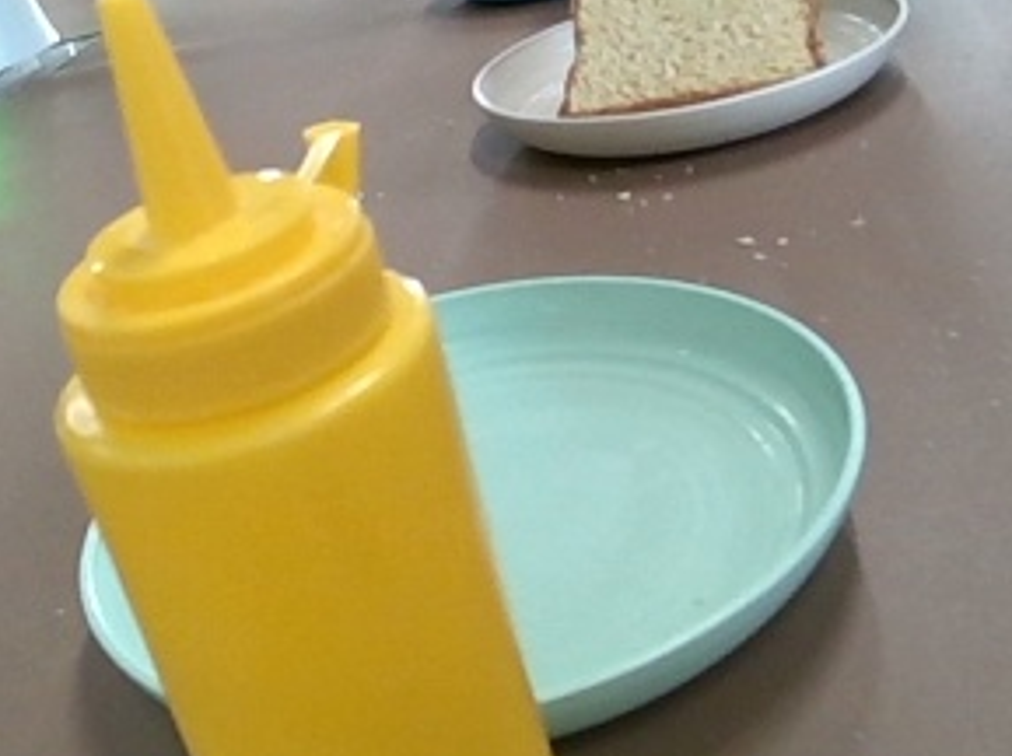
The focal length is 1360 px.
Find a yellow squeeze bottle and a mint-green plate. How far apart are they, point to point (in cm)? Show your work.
Yellow squeeze bottle: pixel (253, 418), depth ≈ 14.4 cm
Mint-green plate: pixel (667, 435), depth ≈ 36.6 cm
Difference in the image plane ≈ 9.4 cm
Depth difference = 36.6 − 14.4 = 22.2 cm
Total distance = √(difference in the image plane² + depth difference²) = √(9.4² + 22.2²) = 24.1 cm
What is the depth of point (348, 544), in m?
0.150
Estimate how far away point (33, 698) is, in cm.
34.3
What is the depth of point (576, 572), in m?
0.324
